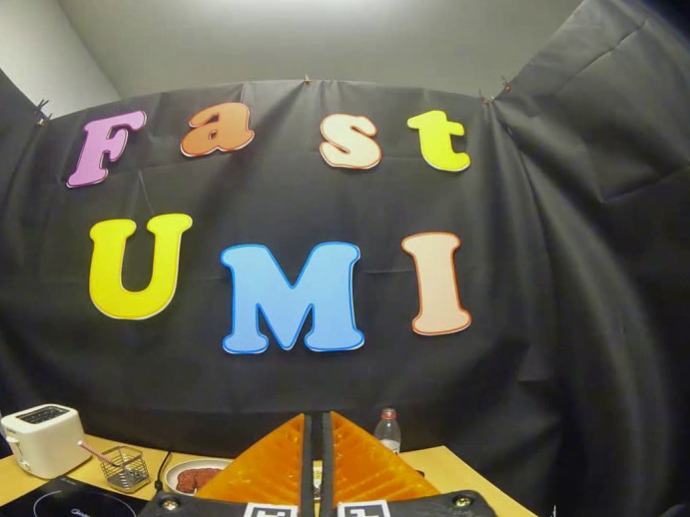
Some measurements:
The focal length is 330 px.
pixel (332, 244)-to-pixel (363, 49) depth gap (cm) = 122.1
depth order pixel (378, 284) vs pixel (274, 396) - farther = pixel (378, 284)
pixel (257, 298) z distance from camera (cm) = 76.2
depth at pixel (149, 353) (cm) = 68.4
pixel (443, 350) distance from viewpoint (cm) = 78.3
